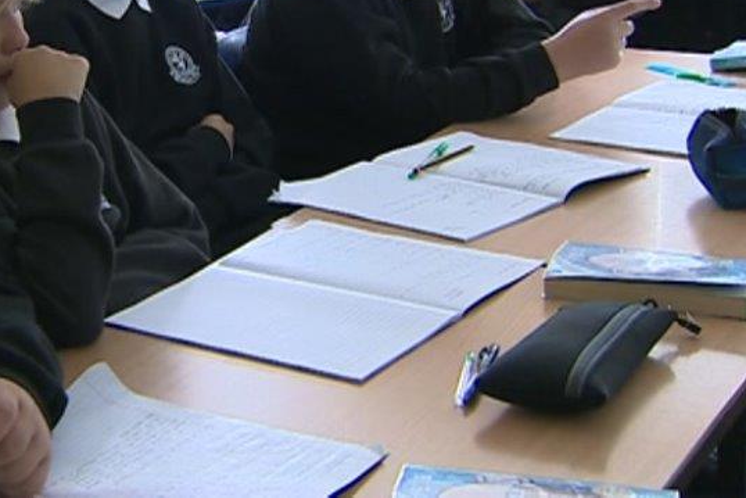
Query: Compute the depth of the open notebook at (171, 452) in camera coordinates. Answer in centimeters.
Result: About 172.8 centimeters
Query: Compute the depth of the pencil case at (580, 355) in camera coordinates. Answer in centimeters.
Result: About 179.0 centimeters
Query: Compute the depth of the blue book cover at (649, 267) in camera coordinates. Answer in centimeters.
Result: About 200.6 centimeters
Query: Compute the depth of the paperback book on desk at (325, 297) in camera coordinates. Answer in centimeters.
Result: About 200.3 centimeters
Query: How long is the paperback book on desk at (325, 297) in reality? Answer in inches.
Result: About 14.7 inches
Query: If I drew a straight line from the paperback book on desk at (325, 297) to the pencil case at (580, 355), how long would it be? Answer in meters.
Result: About 0.283 meters
